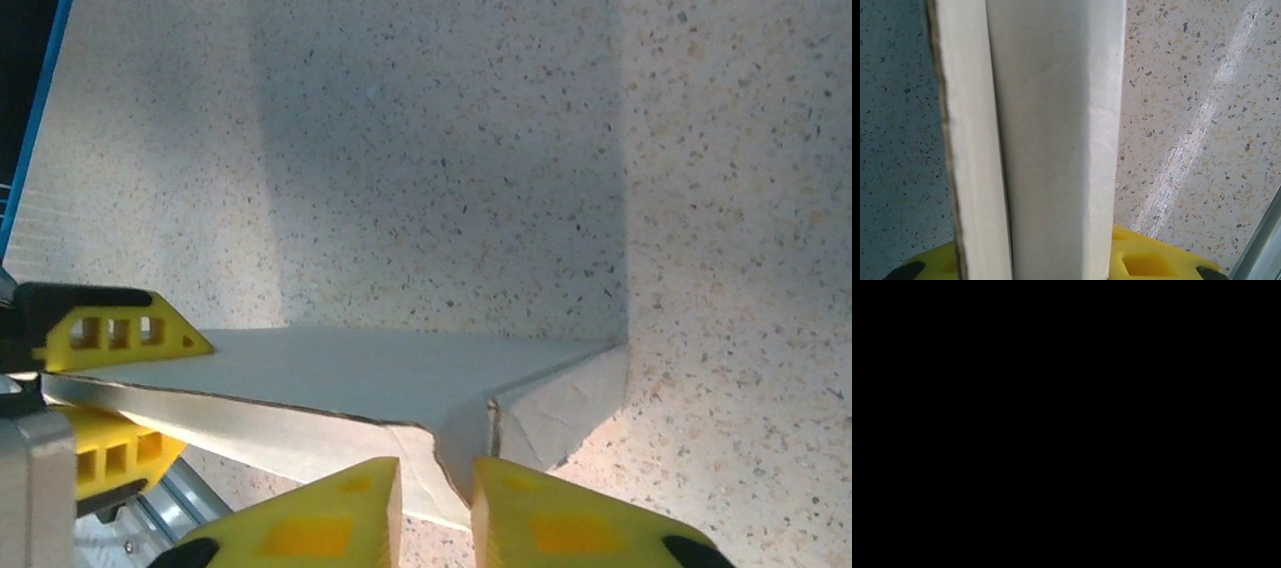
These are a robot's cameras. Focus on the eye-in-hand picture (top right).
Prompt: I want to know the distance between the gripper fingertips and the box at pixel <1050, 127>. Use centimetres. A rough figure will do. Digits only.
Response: 6

